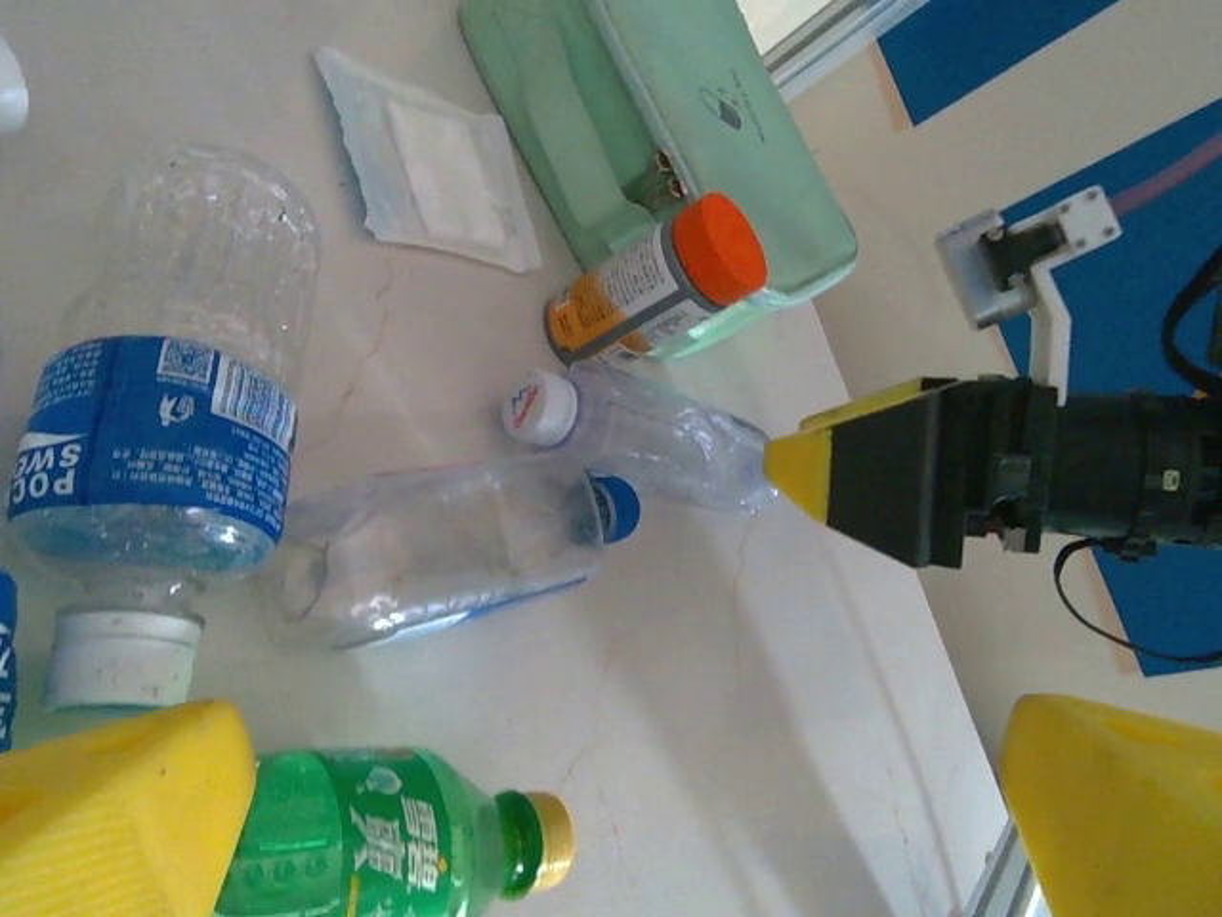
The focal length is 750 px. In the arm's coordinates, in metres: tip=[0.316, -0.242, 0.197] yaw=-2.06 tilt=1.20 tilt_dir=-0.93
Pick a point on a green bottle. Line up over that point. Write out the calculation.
Green bottle: at (365, 858)
Going straight down, the gripper lands at: (136, 836)
Offset right in the picture ≈ 0.034 m
Offset up in the picture ≈ -0.006 m
Picture right, in the arm's axes = (cos(yaw), sin(yaw)) = (cos(-2.06), sin(-2.06)) = (-0.470, -0.883)
Picture up, in the arm's axes = (-sin(yaw), cos(yaw)) = (0.883, -0.470)
Move = offset right * picture right + offset up * picture up = 0.034 * (-0.470, -0.883) + (-0.006) * (0.883, -0.470) = (-0.021, -0.027) m
New position = tip + move = (0.316, -0.242) + (-0.021, -0.027) = (0.295, -0.269) m
Distance to move = sqrt((-0.021)^2 + (-0.027)^2) = 0.034 m
Already lined up (within 0.02 m)? 0.034 >= 0.02, so no
